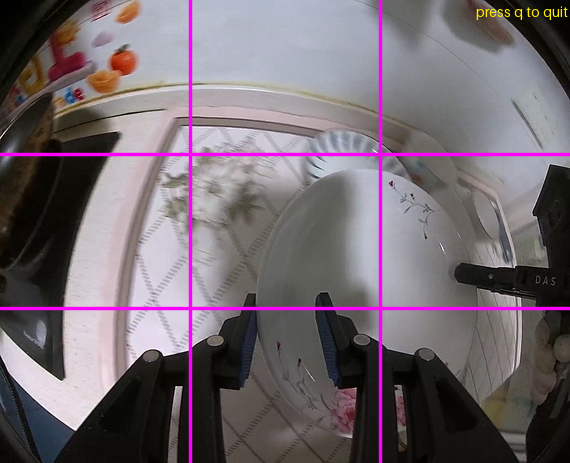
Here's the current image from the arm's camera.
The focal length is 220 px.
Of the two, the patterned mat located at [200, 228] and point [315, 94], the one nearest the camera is the patterned mat located at [200, 228].
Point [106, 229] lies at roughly 209 mm from the camera.
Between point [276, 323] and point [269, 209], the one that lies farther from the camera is point [269, 209].
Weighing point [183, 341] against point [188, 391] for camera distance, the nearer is point [188, 391].
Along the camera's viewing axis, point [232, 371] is 66 mm out.
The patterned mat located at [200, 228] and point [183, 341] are 128 mm apart.
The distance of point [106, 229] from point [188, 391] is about 264 mm.
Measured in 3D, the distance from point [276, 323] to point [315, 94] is 348 mm.
